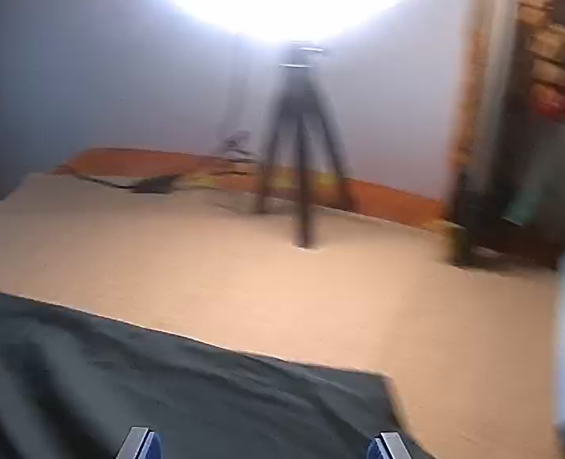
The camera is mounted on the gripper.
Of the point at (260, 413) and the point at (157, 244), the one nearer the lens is the point at (260, 413).
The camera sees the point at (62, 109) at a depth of 785 mm.
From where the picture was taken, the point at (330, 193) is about 586 mm away.
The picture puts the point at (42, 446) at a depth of 330 mm.
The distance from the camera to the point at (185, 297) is 467 mm.
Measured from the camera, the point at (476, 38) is 420 mm away.
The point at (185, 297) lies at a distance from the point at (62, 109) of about 509 mm.
